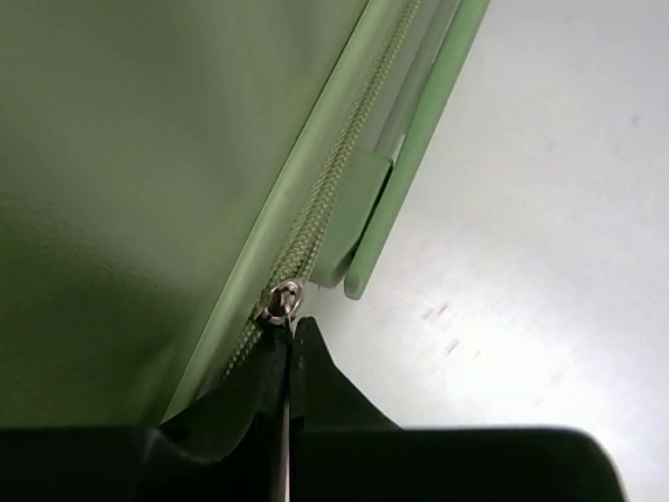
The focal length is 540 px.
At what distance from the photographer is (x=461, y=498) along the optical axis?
0.102 feet

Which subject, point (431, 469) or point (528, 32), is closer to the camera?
point (431, 469)

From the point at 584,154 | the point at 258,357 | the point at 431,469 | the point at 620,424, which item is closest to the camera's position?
the point at 431,469

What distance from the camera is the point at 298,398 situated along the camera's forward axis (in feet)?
0.29

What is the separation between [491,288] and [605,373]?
2.41 inches

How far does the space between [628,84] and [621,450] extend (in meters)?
0.18

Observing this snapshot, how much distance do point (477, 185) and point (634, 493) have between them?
5.93 inches

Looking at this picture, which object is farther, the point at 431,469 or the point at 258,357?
the point at 258,357

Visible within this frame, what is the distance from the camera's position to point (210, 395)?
9.1cm

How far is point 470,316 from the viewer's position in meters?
0.25

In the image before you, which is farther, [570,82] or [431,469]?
[570,82]

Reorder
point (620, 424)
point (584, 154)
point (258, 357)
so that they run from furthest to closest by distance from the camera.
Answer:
point (584, 154)
point (620, 424)
point (258, 357)

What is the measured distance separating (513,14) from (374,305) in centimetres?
17.8

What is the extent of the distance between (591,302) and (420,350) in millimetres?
82

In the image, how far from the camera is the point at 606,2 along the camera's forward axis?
299 millimetres

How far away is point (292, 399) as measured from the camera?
9.0 centimetres

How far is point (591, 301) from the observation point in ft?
0.83

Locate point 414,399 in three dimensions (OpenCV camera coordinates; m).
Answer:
(0.035, 0.066, 0.241)

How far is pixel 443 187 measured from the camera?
0.887ft

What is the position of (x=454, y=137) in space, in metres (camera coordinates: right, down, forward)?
(0.060, -0.057, 0.278)

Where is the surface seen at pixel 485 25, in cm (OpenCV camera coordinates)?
(8.2, -12.2, 29.7)

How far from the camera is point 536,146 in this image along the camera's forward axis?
0.904 ft

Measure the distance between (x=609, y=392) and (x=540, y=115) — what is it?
138 mm
